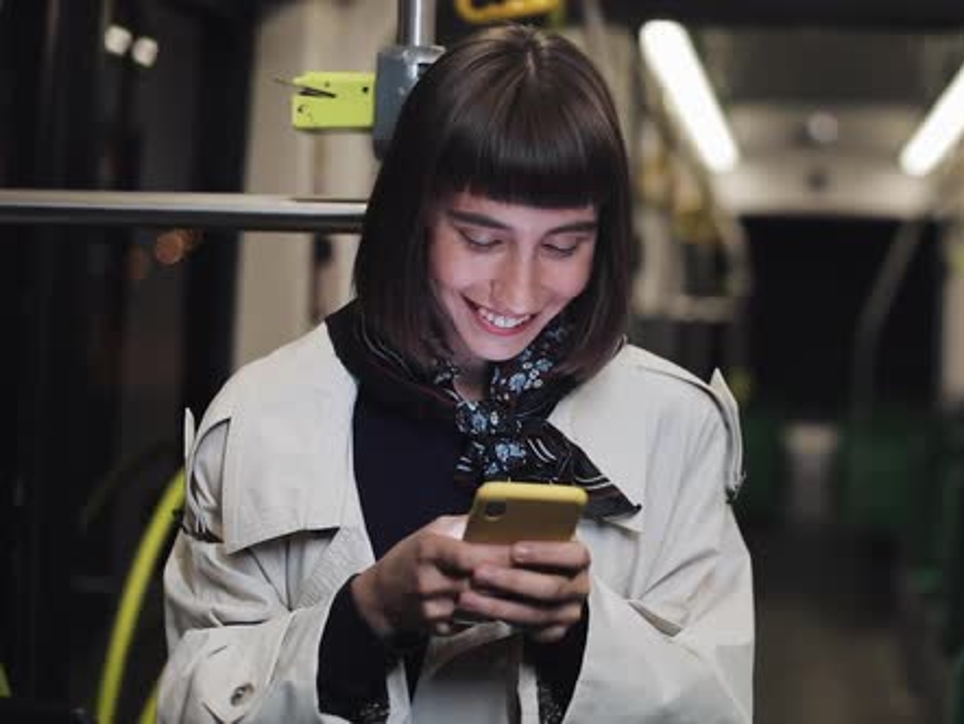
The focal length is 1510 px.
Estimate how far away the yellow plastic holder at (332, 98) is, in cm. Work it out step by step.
Edges: (290, 101), (375, 101)
Actual size: about 8.6 cm
Size in pixels = 375 - 290 = 85 px
Distance from the camera = focal length * actual size / size in pixels = 1510 * 8.6 / 85 = 152.8 cm
